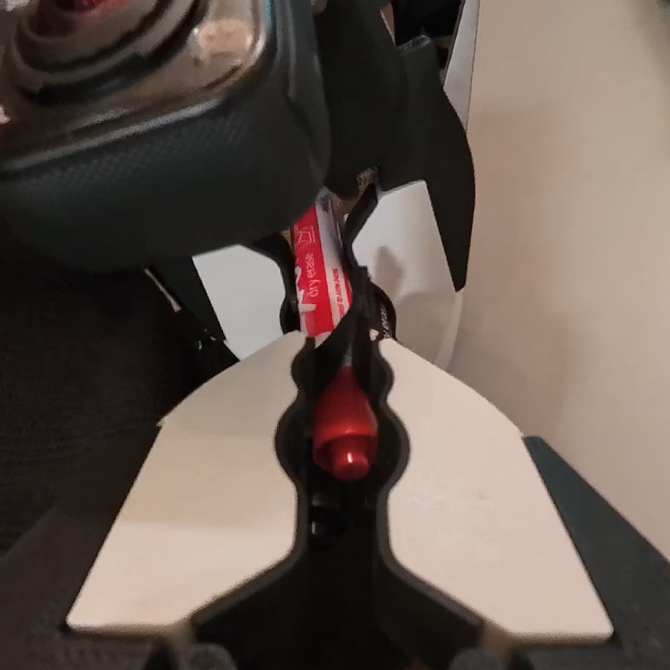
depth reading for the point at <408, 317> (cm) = 17.9
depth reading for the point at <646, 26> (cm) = 27.9
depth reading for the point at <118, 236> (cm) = 7.3
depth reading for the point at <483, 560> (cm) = 7.0
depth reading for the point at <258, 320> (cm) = 18.1
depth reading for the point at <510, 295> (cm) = 21.9
